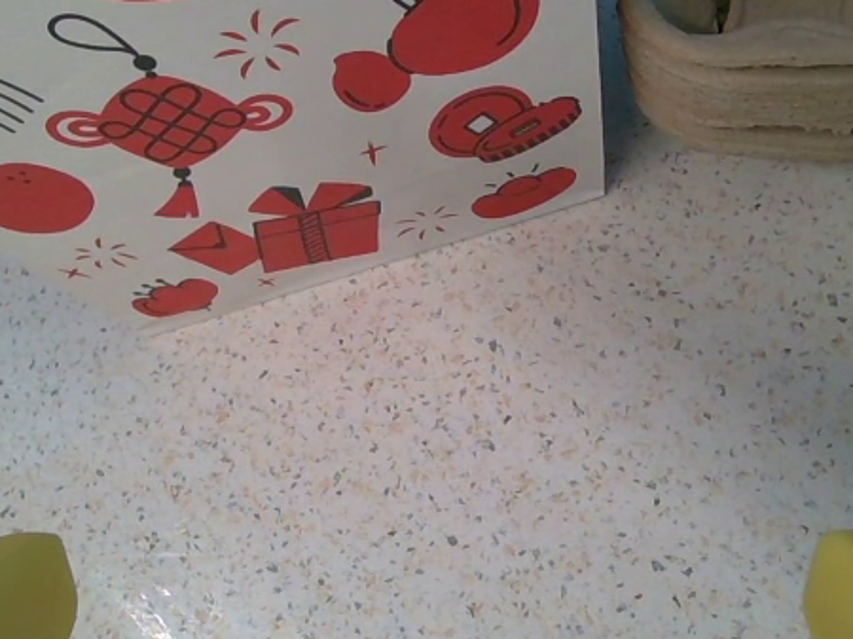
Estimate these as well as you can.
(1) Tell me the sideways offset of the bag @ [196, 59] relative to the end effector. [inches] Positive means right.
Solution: -2.4
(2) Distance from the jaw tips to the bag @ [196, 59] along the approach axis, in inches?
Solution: 5.2
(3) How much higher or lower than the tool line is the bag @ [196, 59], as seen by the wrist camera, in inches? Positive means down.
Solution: -1.6
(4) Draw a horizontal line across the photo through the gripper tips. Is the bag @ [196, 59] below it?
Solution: no
